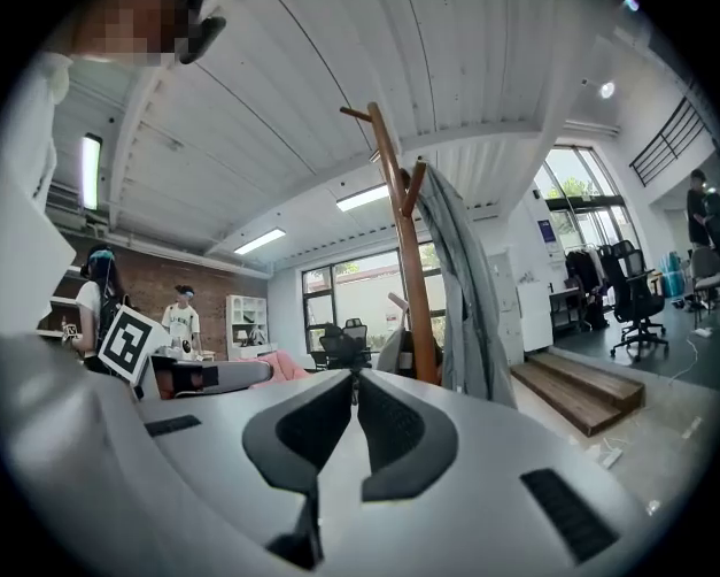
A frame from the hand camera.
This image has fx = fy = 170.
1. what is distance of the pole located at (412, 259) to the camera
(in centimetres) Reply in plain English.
The range from the camera to the pole located at (412, 259) is 27.5 centimetres.
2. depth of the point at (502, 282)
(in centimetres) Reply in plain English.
The range from the camera to the point at (502, 282) is 225.3 centimetres.
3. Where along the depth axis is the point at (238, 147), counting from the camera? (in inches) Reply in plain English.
The z-distance from the camera to the point at (238, 147) is 49.5 inches.
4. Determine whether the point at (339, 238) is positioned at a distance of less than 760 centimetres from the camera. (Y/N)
Y
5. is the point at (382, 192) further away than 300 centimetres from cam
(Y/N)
N
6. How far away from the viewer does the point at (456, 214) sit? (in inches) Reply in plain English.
The point at (456, 214) appears at a camera distance of 11.6 inches.
